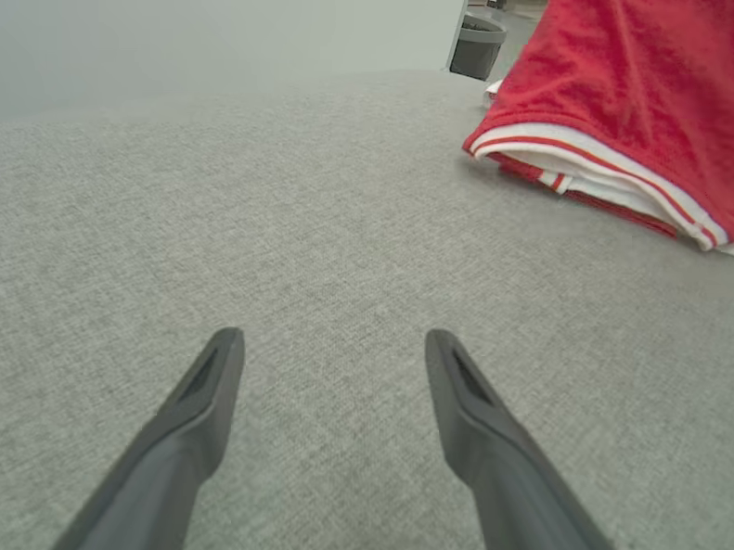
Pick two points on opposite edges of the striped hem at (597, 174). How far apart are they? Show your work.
Physical size: about 14.0 cm
Edges: (492, 129), (722, 227)
Size in the image = sqrt((722 - 492)^2 + (227 - 129)^2) = 250 px
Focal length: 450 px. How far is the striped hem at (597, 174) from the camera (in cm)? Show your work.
Depth = focal length * physical size / size in the image = 450 * 14.0 / 250 = 25.2 cm
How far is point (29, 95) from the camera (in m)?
0.500
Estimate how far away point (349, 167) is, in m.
0.239
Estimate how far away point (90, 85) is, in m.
0.541
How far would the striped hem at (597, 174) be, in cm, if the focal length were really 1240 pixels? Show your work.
Depth = focal length * physical size / size in the image = 1240 * 14.0 / 250 = 69.4 cm
